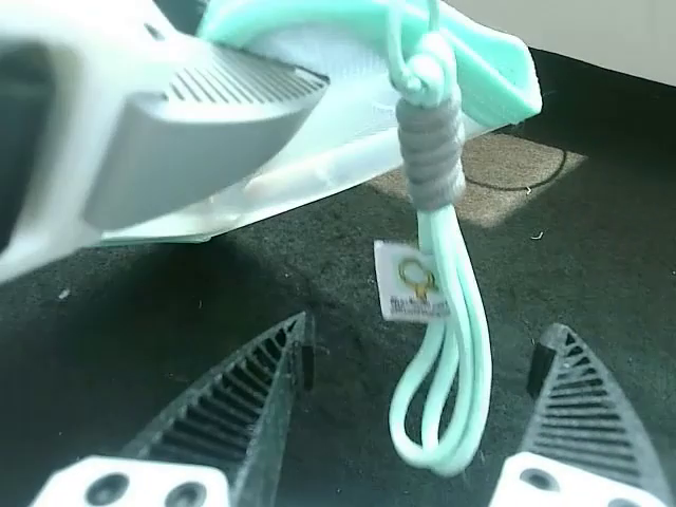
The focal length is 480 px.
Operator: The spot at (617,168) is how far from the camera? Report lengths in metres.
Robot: About 0.345 metres
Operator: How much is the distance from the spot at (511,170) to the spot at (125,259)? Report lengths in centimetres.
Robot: About 27.4 centimetres
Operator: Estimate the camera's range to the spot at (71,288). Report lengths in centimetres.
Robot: About 29.8 centimetres
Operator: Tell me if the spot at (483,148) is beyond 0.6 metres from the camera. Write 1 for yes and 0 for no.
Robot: 0
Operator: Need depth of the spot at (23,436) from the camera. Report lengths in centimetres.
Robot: About 24.1 centimetres
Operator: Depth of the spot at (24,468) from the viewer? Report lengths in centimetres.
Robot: About 23.1 centimetres
